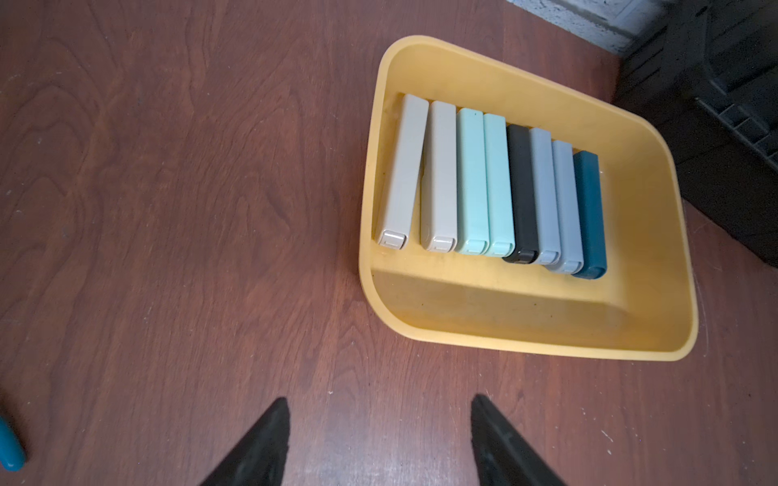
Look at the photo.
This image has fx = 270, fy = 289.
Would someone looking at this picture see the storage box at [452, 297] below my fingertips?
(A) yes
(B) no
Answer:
B
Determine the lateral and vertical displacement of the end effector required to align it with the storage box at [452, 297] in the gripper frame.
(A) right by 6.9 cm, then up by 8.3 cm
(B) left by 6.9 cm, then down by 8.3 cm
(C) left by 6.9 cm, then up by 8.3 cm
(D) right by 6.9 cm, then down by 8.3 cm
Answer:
D
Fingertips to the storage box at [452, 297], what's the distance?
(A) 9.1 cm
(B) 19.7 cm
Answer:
B
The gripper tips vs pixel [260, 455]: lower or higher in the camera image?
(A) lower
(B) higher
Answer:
B
